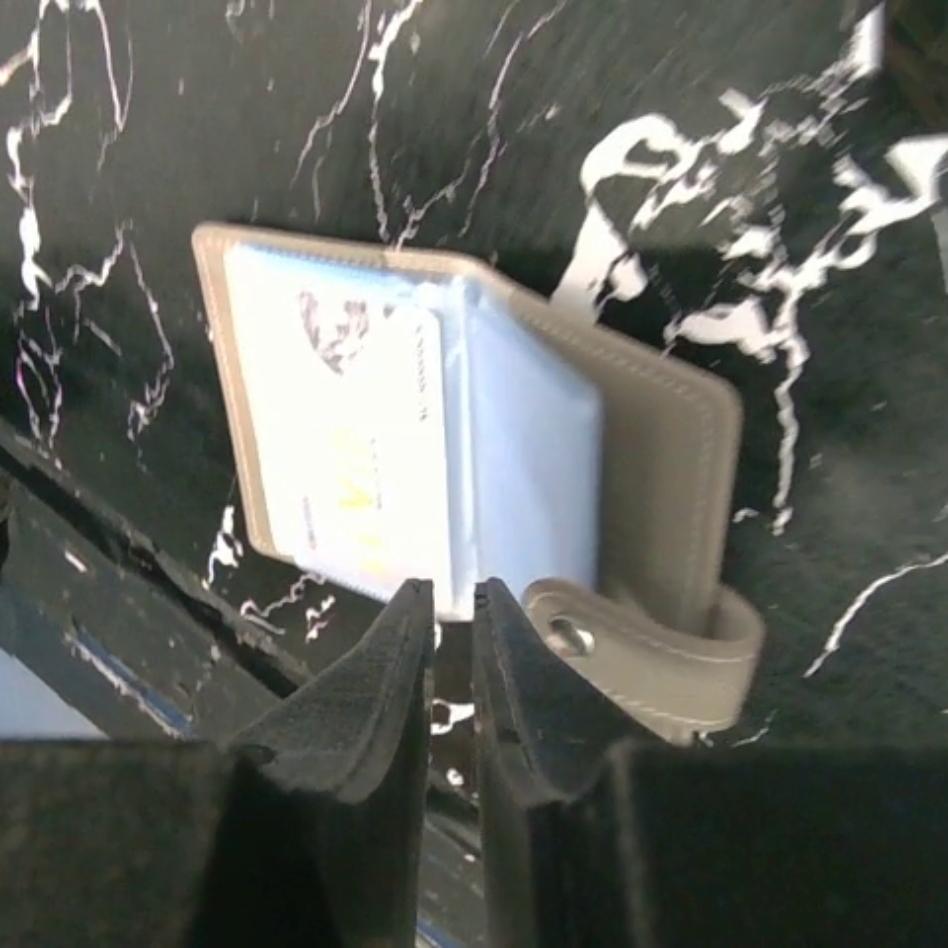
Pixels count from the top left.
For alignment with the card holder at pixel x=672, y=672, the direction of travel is right.
